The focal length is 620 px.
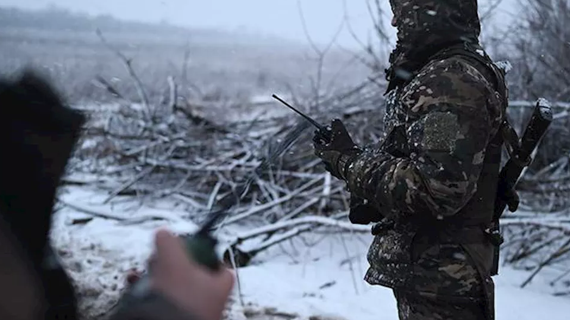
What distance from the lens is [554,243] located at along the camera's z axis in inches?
228

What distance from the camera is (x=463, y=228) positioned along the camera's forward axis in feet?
7.70

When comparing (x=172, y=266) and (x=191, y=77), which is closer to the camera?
(x=172, y=266)

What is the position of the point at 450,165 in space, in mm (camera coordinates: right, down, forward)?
(568, 17, 2109)

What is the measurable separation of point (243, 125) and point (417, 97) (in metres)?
5.55

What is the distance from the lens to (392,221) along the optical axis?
2481 millimetres

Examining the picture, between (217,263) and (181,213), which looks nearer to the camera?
(217,263)

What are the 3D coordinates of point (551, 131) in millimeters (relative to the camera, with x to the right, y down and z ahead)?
(3031, -320, 6928)

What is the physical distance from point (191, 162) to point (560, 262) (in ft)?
13.7

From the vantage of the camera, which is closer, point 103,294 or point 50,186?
point 50,186

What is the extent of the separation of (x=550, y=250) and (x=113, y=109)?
535 centimetres

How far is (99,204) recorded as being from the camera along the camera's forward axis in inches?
288

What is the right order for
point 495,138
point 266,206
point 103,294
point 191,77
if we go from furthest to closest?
point 191,77 → point 266,206 → point 103,294 → point 495,138

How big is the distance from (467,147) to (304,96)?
5441 mm

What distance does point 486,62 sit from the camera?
2276 mm

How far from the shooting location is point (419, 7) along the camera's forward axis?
2.38 m

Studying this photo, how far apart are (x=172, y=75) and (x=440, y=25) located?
21.3ft

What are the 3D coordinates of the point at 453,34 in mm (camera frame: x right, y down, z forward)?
(645, -481, 2352)

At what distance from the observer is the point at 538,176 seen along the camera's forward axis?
6.18 metres

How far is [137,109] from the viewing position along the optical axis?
7866mm

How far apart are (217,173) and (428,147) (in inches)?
199

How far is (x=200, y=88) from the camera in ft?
34.4

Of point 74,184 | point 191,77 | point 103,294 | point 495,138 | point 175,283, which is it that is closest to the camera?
point 175,283
